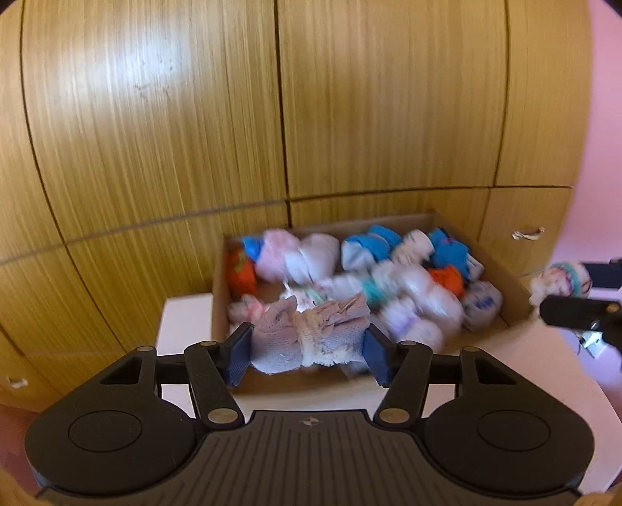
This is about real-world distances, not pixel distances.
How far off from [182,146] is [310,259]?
0.668 ft

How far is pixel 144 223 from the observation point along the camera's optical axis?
34.7 centimetres

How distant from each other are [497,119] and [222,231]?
44.0cm

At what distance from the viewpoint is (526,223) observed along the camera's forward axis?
46.9 cm

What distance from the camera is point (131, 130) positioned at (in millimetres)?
272

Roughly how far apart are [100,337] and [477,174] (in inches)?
28.83

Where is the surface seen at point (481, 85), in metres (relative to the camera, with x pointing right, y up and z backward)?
(0.242, 0.257, -0.297)

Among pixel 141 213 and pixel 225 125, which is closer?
pixel 225 125

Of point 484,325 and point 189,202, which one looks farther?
point 189,202

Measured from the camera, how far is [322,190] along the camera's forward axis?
0.369m

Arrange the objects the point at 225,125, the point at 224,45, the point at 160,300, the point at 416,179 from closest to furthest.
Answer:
the point at 224,45 → the point at 225,125 → the point at 416,179 → the point at 160,300

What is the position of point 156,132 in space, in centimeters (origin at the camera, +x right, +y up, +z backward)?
(-18.2, 16.0, -28.2)

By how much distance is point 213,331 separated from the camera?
24.5 cm

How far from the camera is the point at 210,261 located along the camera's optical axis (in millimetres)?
401

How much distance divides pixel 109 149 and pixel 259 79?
0.669 feet

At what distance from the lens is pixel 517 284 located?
0.261 m

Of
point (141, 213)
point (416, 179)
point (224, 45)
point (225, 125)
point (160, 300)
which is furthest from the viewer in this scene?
point (160, 300)

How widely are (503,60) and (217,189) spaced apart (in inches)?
17.82

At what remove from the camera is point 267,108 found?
0.294 metres

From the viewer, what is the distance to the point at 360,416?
0.061 metres

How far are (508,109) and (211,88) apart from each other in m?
0.419

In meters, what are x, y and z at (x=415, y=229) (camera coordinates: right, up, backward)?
(0.159, 0.059, -0.418)

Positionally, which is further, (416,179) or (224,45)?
(416,179)
